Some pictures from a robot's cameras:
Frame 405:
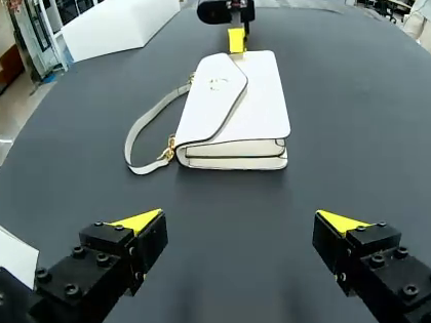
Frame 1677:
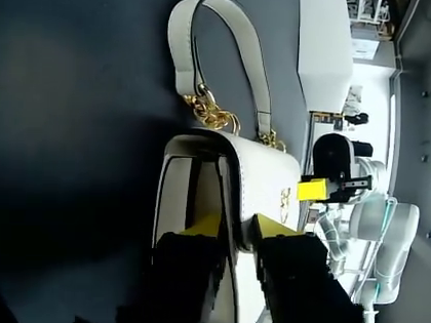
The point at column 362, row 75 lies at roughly 174.2 inches from the camera.
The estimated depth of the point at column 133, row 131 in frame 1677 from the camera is 3.9 inches.
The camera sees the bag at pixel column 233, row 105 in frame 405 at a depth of 10.4 inches.
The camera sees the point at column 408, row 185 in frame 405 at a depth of 8.5 inches.
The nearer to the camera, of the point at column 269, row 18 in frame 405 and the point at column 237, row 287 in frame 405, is the point at column 237, row 287 in frame 405.
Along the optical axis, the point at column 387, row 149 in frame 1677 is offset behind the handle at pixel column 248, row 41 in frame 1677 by 162.6 inches.
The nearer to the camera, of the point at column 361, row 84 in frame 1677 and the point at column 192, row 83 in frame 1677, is the point at column 192, row 83 in frame 1677.
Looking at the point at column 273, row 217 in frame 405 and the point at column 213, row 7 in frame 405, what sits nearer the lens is the point at column 273, row 217 in frame 405.
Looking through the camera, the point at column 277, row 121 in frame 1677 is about 14.1 inches away.
